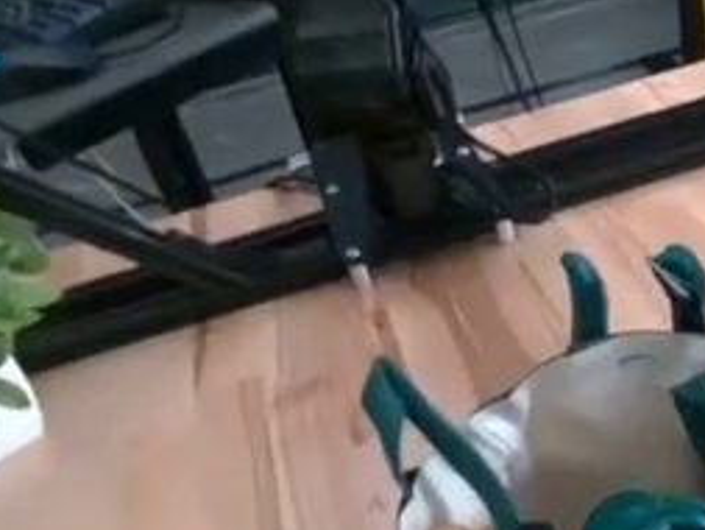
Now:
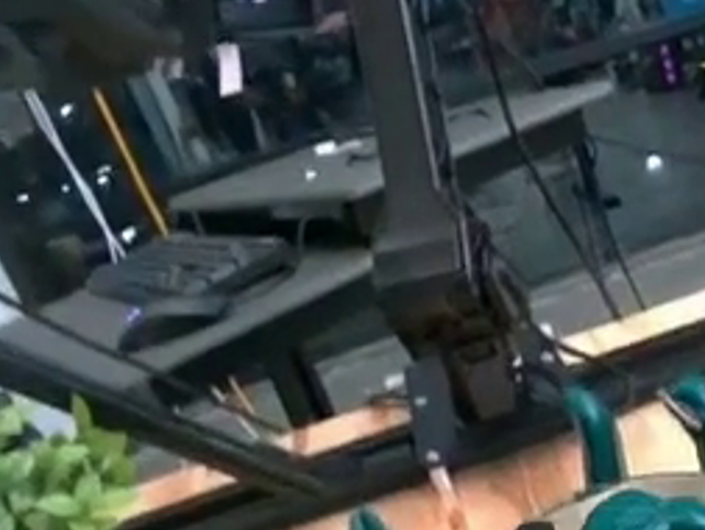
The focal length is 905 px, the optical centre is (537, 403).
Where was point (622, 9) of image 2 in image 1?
out of view
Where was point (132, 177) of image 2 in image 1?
out of view
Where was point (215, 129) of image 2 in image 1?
out of view
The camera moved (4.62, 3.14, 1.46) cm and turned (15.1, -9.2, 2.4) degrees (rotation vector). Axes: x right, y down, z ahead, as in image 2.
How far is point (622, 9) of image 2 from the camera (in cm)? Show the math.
Match in image 1: out of view, so can't triangulate
Estimated depth ≈ 385.4 cm
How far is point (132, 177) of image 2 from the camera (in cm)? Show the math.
Match in image 1: out of view, so can't triangulate
Estimated depth ≈ 344.3 cm
